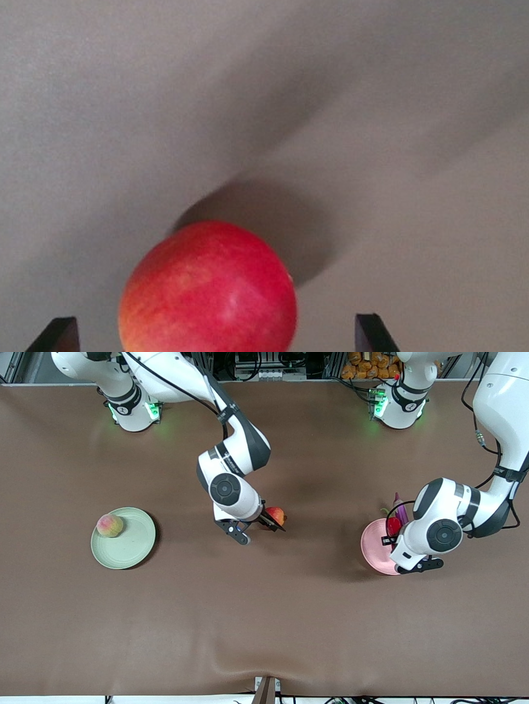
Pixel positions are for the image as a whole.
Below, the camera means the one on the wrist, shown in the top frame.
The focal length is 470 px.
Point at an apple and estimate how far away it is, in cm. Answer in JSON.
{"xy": [207, 314], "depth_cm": 17.8}
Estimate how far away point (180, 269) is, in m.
0.186
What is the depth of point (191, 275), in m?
0.183
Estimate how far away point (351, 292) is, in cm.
25.1
